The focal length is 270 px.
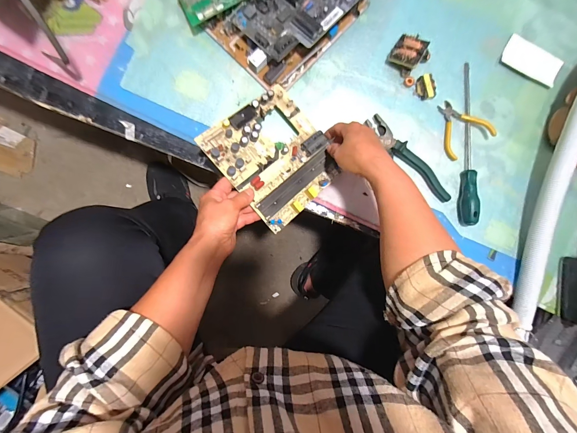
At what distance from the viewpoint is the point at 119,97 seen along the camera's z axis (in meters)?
0.47

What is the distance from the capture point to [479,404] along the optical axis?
199 millimetres

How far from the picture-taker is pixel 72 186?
76.2cm

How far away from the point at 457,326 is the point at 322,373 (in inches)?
5.20

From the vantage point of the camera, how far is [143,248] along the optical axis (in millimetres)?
369

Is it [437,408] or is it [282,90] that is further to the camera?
[282,90]

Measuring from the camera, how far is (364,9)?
0.49 meters

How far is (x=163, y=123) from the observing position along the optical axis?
48.1cm

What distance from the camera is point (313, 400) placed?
24.2 cm

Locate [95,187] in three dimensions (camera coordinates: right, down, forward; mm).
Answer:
(-534, -80, 758)

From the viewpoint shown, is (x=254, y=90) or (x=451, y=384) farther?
(x=254, y=90)

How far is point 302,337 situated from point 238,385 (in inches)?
7.76

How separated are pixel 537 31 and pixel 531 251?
39.7 cm

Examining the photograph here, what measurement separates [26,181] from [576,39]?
128.2cm

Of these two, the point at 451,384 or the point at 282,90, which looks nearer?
the point at 451,384

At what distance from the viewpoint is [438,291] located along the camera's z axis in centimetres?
26.8

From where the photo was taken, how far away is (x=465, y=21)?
49.0 centimetres

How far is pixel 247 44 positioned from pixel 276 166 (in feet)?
0.74

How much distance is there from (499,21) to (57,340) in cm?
83.2

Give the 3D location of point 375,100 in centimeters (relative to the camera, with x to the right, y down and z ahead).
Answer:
(15.6, -20.9, 49.4)

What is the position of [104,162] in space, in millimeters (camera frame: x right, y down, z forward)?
(-506, -148, 754)

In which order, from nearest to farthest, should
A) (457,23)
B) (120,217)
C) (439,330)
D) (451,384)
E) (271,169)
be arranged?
(451,384) → (439,330) → (120,217) → (271,169) → (457,23)

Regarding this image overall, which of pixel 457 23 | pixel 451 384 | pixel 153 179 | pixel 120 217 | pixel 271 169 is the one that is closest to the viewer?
pixel 451 384
